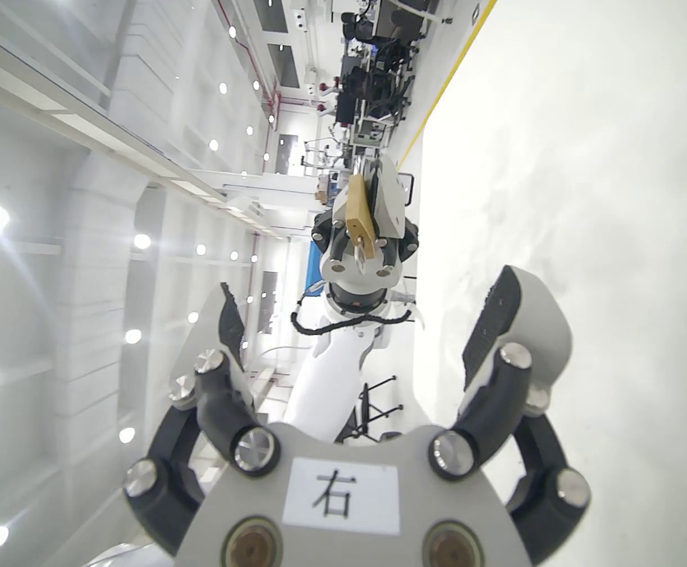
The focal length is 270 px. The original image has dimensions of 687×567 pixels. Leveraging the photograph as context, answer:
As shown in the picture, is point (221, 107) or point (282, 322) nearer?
point (221, 107)

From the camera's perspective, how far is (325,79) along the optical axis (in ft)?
18.420

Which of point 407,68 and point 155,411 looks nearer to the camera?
point 407,68

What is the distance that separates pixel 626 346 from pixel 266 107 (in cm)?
724.8

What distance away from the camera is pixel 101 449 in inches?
131.03

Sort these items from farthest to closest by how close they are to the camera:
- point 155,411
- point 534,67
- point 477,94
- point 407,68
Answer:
1. point 155,411
2. point 407,68
3. point 477,94
4. point 534,67

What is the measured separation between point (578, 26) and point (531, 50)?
62mm

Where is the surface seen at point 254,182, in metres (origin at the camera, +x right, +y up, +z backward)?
(-1.695, 2.001, -5.209)

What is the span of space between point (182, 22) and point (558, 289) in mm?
5593

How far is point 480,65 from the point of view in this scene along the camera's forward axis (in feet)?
1.085

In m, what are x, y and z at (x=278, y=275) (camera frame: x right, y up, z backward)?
(-1.429, 0.198, -6.350)

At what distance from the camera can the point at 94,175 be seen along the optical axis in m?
2.854

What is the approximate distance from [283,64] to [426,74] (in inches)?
161.20

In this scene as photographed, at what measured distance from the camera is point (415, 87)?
12.326 feet

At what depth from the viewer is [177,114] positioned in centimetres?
377.8

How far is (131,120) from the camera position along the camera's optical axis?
3119 millimetres

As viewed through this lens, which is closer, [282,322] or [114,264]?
[114,264]

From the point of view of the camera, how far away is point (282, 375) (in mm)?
6220

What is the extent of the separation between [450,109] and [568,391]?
444 mm

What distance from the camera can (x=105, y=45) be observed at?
8.645 ft

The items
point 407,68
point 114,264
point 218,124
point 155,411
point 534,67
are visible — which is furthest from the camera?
point 218,124

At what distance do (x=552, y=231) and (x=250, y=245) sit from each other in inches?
261.41

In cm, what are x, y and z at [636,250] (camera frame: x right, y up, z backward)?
(17.5, 2.0, -14.6)
